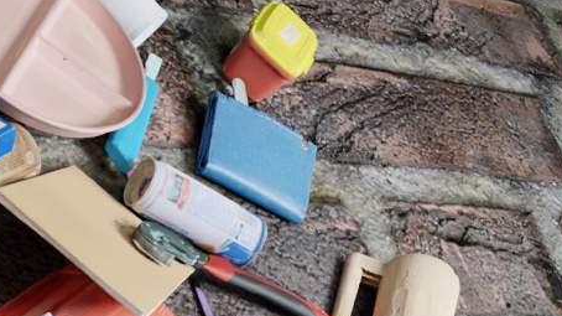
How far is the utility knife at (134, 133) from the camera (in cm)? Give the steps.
Edges: (162, 60), (111, 162)
Real size parallel to the image plane ~ 11.2 cm
Apparent size = sqrt((162 - 111)**2 + (162 - 60)**2) = 114 px
Focal length ~ 1140 px
Depth = focal length * real size / apparent size = 1140 * 11.2 / 114 = 112.0 cm
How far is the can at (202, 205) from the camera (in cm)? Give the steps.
Edges: (128, 174), (262, 247)
Real size parallel to the image plane ~ 14.3 cm
Apparent size = sqrt((262 - 128)**2 + (247 - 174)**2) = 153 px
Depth = focal length * real size / apparent size = 1140 * 14.3 / 153 = 106.5 cm
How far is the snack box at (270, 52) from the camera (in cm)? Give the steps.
Edges: (229, 81), (296, 14)
Real size parallel to the image plane ~ 10.4 cm
Apparent size = sqrt((296 - 229)**2 + (81 - 14)**2) = 95 px
Depth = focal length * real size / apparent size = 1140 * 10.4 / 95 = 124.8 cm
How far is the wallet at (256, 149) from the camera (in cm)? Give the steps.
Edges: (202, 129), (310, 186)
Real size parallel to the image plane ~ 12.8 cm
Apparent size = sqrt((310 - 202)**2 + (186 - 129)**2) = 122 px
Depth = focal length * real size / apparent size = 1140 * 12.8 / 122 = 119.6 cm
